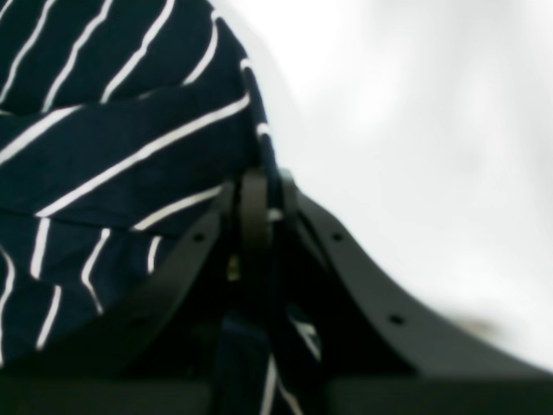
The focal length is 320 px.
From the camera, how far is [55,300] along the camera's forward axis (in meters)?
0.153

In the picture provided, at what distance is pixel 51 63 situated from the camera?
0.154m

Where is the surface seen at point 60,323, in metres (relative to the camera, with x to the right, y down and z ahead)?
(-0.107, 0.057, 0.153)

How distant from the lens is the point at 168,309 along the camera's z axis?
0.059m

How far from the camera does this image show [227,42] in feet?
0.440

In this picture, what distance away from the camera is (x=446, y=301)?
0.124 meters

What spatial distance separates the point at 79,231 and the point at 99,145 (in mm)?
41

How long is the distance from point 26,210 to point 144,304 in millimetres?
130

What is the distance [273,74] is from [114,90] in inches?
2.92

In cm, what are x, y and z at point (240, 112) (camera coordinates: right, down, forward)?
(-1.5, -3.9, 12.7)

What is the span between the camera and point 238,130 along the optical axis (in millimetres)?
127

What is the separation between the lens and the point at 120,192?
0.136 m

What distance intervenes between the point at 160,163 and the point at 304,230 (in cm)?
7.6

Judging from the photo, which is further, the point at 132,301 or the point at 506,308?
the point at 506,308

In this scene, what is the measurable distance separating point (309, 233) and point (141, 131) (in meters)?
0.092

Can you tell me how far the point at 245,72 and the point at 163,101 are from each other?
3.7 cm

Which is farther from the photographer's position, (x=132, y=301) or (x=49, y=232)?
(x=49, y=232)

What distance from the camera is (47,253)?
0.482 feet

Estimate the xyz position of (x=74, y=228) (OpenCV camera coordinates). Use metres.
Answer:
(-0.094, 0.010, 0.144)

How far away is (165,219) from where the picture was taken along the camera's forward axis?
0.133 meters
